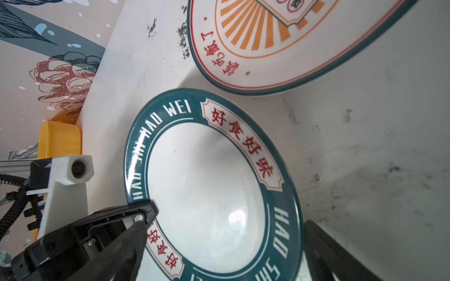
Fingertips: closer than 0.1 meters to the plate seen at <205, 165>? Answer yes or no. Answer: yes
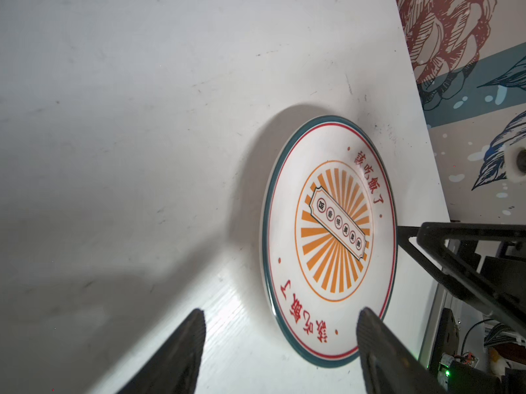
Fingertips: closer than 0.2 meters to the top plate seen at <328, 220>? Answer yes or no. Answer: yes
